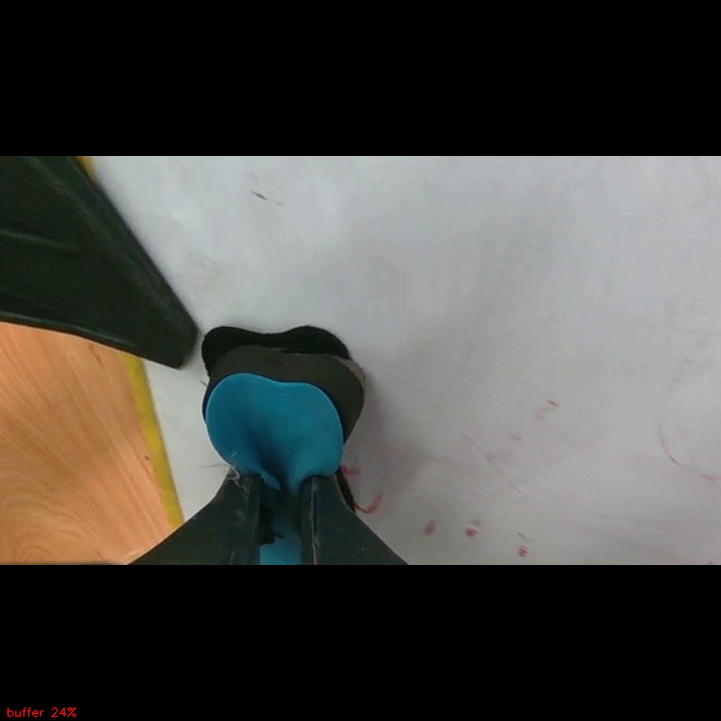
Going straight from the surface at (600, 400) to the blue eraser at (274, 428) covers 2.8 inches.
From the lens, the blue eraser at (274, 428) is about 4.6 inches away.
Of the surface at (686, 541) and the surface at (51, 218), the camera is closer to the surface at (51, 218).
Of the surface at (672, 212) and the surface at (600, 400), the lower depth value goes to the surface at (672, 212).
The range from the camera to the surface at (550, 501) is 5.7 inches.
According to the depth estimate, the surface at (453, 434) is 5.5 inches from the camera.
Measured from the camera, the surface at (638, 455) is 5.2 inches away.
